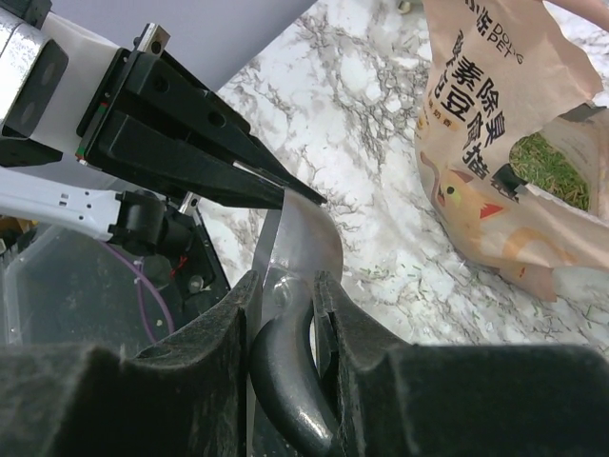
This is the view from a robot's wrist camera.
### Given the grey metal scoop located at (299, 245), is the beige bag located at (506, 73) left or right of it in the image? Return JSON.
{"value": "right"}

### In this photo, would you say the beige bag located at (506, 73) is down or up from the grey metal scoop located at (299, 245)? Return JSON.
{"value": "up"}

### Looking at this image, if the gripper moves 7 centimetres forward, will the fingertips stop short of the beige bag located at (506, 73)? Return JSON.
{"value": true}

